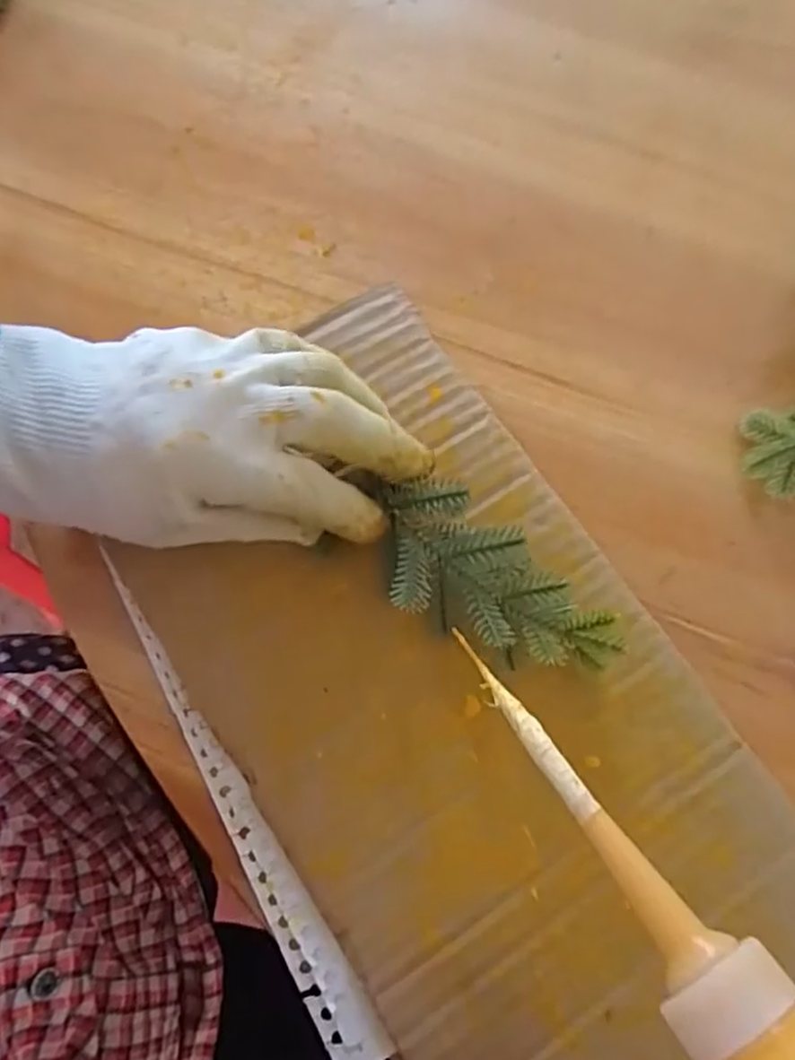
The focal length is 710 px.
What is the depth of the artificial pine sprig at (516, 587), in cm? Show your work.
Edges: (382, 495), (602, 664)
Physical size ~ 10.3 cm
Size in pixels = sqrt((602 - 382)**2 + (664 - 495)**2) = 277 px
Depth = focal length * physical size / size in pixels = 710 * 10.3 / 277 = 26.4 cm
